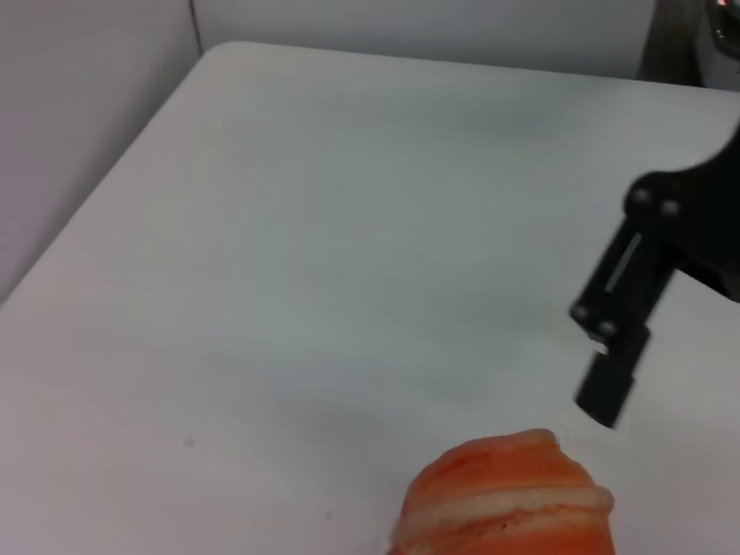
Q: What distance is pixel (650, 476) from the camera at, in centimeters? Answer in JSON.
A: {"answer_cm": 33.0}
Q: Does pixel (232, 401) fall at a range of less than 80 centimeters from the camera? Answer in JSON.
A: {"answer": true}
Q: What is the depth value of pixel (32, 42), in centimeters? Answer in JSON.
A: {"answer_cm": 41.8}
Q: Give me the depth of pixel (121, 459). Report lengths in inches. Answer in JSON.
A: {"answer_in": 13.5}
